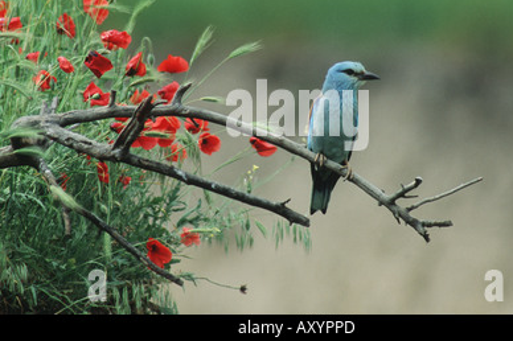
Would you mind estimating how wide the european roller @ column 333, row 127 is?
Around 0.10 metres.
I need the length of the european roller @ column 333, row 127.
Around 0.33 metres.
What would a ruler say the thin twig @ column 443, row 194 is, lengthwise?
Around 0.13 metres.
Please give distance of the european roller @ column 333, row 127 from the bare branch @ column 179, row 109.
Around 0.58 metres.
